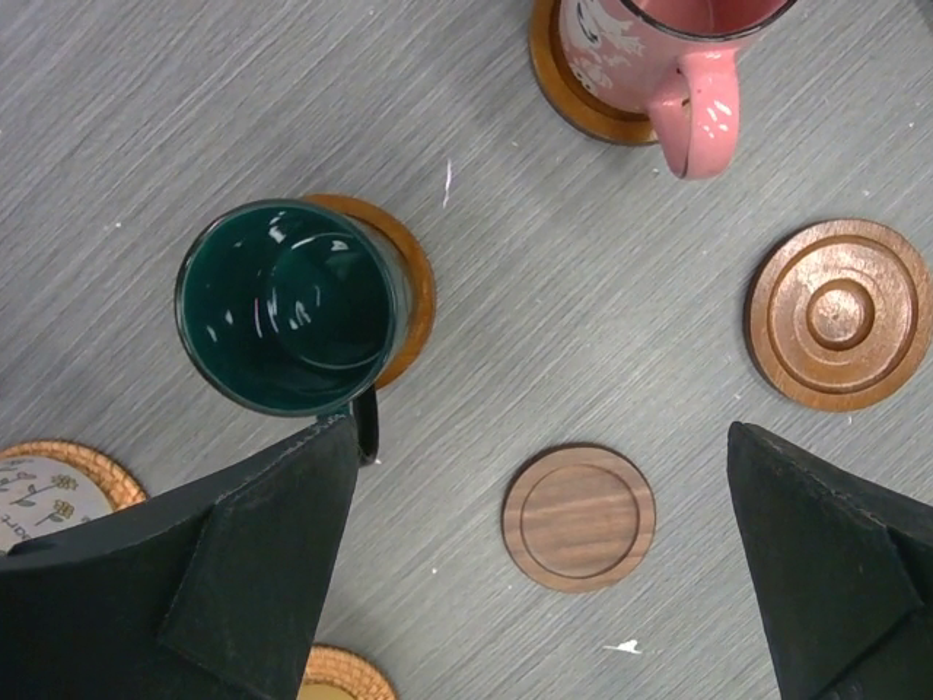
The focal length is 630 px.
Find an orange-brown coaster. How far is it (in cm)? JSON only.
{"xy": [840, 299], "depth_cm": 35.6}
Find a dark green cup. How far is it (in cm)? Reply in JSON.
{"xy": [295, 295], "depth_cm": 33.0}
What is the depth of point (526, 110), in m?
0.338
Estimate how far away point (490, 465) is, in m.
0.364
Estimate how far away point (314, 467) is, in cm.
12.2
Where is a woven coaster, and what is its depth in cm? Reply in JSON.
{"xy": [98, 467], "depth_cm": 34.3}
